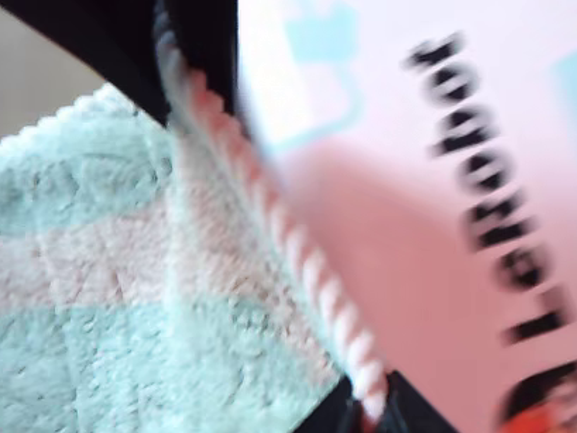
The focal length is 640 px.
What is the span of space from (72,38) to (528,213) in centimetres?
15.4

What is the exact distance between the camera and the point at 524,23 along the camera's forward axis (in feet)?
0.779

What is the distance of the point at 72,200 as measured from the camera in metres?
0.209

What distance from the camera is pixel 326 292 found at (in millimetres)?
127

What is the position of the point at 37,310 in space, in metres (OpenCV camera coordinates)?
(-0.076, 0.029, 0.202)

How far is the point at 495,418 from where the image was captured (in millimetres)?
194

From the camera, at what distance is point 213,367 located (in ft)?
0.606

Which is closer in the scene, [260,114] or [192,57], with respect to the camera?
[192,57]

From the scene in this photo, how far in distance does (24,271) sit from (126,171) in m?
0.044

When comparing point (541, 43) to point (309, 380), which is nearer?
point (309, 380)

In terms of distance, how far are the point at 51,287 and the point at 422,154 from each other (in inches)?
5.06

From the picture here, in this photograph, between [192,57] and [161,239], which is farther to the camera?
[161,239]

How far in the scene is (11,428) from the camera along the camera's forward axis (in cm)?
19.4

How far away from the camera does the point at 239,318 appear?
0.184m

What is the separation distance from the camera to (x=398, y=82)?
0.751 ft

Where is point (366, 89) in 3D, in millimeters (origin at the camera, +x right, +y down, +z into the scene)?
(27, -45, 227)

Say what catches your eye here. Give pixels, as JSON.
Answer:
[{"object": "cord hem", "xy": [285, 247]}]
